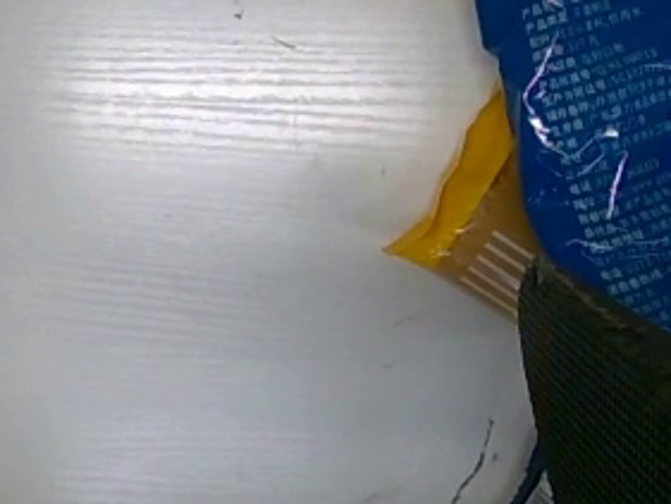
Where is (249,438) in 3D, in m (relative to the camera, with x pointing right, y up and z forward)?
(-0.038, -0.079, 0.411)

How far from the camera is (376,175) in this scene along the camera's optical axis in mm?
399

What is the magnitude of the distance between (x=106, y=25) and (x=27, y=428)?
179 millimetres

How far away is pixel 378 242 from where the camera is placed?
0.402m

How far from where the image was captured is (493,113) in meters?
0.374

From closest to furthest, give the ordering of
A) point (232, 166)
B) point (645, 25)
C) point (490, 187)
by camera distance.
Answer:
point (645, 25)
point (490, 187)
point (232, 166)

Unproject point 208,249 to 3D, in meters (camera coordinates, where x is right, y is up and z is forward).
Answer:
(-0.055, 0.001, 0.403)

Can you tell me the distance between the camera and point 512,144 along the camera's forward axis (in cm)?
36.5

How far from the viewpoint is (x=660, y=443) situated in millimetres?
97

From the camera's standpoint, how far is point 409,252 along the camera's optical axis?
1.252ft

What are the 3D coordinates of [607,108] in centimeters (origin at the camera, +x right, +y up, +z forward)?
(9.8, 5.2, 34.0)

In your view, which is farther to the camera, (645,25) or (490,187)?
(490,187)

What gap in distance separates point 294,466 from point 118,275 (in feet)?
0.367

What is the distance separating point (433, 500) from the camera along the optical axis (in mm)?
414

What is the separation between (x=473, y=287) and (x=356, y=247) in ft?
0.174

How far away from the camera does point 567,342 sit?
0.125 meters

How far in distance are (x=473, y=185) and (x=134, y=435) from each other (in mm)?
181

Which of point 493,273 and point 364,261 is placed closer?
point 493,273

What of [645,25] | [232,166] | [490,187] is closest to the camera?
[645,25]

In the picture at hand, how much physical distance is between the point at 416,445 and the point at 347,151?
12.8 cm

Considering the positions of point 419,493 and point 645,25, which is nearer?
point 645,25

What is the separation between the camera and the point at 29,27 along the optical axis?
1.289 feet

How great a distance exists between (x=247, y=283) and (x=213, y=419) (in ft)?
0.199
